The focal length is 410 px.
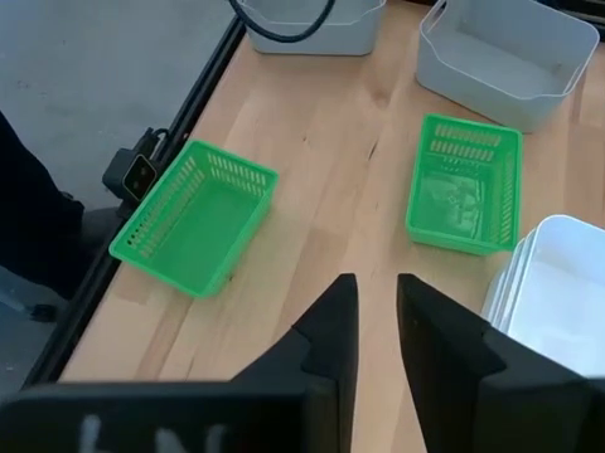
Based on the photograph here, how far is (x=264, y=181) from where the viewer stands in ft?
1.54

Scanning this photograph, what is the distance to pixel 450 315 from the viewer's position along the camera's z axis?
78 mm

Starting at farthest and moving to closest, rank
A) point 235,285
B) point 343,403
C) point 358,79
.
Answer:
1. point 358,79
2. point 235,285
3. point 343,403

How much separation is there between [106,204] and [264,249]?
1195 millimetres

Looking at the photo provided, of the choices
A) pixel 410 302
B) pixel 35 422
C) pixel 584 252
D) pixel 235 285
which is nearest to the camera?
pixel 35 422

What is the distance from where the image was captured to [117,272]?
475 millimetres

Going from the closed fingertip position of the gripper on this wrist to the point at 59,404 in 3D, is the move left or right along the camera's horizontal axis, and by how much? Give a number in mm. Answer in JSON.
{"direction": "left", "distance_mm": 41}

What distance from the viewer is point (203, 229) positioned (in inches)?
19.16

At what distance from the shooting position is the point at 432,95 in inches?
21.79

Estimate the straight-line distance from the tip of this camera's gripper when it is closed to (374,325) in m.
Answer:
0.33

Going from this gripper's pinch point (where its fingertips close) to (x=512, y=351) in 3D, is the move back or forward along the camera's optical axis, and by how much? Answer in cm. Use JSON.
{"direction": "back", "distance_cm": 4.4}

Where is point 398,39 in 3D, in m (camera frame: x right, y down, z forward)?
(0.146, -0.282, 0.604)

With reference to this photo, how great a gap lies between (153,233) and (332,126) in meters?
0.26

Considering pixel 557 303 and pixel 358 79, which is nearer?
pixel 557 303

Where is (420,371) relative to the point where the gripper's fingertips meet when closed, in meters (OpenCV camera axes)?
(0.004, 0.012, -0.024)

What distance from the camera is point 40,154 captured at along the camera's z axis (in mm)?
1601

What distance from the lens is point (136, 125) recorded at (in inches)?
63.94

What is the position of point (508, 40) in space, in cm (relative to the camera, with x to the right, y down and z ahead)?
(29.3, -26.4, 55.3)

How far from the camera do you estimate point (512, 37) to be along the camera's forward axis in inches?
21.46

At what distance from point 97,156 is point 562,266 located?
5.210 ft

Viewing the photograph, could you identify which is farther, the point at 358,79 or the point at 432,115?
the point at 358,79

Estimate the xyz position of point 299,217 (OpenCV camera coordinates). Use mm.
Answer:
(-3, -11, 486)

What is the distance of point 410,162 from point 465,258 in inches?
5.51

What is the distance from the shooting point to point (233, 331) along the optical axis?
43.4 cm

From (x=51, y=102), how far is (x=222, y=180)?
1.56 m

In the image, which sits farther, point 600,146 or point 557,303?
point 600,146

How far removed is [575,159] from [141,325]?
1.826ft
